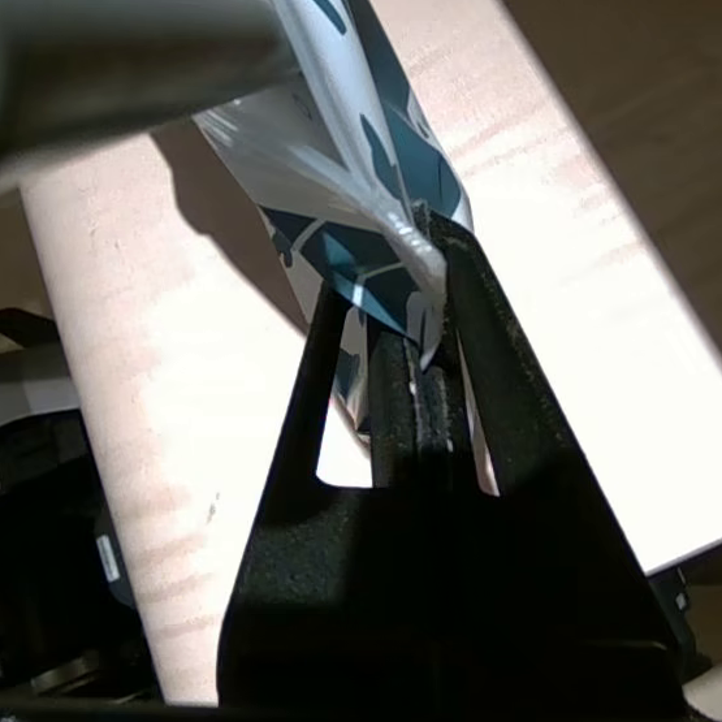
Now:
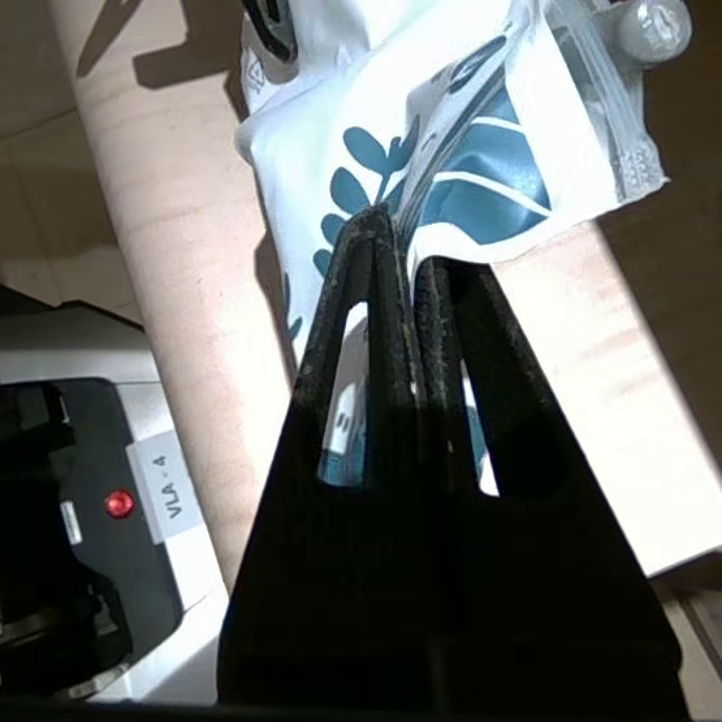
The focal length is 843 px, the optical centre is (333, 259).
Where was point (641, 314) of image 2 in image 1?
[639, 224]
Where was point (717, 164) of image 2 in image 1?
out of view
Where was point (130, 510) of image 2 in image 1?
hidden
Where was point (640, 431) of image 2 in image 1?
[647, 372]
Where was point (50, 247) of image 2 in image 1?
hidden
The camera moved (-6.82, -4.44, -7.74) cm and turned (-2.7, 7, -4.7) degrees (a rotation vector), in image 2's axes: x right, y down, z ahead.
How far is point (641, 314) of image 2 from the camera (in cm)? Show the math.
Match in image 1: (639, 224)
Lens distortion: small
Without the rotation = (639, 224) rotated by (2.7, -7, 4.7) degrees = (531, 206)
Disparity in x = 531 - 641 = -110 px
Pixels from centre = 531 - 333 = 198 px
Depth = (focal length * move right - pixels from centre * move ahead) / disparity = (843 * (-6.82) - 198 * (-7.74)) / (-110) = (-5749.26 - (-1532.52)) / (-110) = -4216.74 / (-110) = 38.3 cm
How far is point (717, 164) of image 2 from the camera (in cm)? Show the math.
Match in image 1: out of view, so can't triangulate
Depth by eye ≈ 40.1 cm
